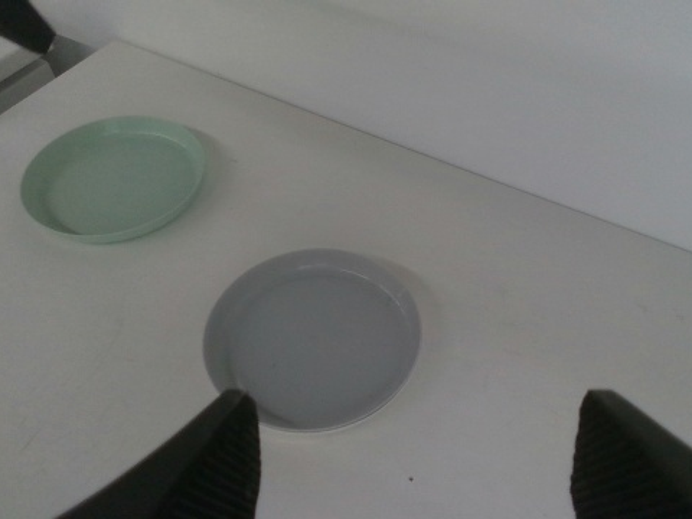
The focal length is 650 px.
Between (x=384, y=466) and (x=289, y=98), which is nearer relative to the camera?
(x=384, y=466)

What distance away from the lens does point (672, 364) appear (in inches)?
21.95

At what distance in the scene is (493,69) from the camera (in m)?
0.625

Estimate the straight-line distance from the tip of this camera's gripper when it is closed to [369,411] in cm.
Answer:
41.0

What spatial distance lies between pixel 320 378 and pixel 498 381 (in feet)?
0.497

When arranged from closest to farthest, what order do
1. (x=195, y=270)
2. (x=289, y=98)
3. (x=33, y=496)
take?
(x=33, y=496) → (x=195, y=270) → (x=289, y=98)

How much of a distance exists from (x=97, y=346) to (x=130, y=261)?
92 millimetres

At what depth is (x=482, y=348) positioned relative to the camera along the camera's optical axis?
1.889 feet

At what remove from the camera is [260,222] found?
0.663m

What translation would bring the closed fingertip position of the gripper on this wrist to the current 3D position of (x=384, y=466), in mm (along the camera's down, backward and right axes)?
(130, -392, 16)

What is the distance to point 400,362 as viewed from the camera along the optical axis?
556 millimetres

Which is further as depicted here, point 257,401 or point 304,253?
point 304,253

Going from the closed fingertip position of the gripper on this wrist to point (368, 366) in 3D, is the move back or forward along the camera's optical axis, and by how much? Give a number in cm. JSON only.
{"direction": "forward", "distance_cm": 43.5}

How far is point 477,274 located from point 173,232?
30.2 centimetres

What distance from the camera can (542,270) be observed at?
627 millimetres

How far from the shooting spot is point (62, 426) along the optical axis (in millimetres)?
537

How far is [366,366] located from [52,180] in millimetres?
400

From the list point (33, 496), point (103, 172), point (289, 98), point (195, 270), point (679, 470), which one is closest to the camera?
point (679, 470)

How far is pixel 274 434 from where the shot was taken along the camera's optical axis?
534 millimetres

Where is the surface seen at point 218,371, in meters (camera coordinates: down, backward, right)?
(0.092, -0.543, -0.104)

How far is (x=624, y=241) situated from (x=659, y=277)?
5.1cm

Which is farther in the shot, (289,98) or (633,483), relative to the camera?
(289,98)

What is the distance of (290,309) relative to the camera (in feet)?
1.925

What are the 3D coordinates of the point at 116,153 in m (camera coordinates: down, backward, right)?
(-0.115, -0.727, -0.248)

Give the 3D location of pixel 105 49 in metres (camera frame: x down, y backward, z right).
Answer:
(-0.274, -0.879, -0.313)

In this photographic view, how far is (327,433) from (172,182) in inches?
12.88

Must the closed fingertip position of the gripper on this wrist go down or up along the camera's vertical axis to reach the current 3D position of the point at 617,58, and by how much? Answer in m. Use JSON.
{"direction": "up", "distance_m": 0.203}
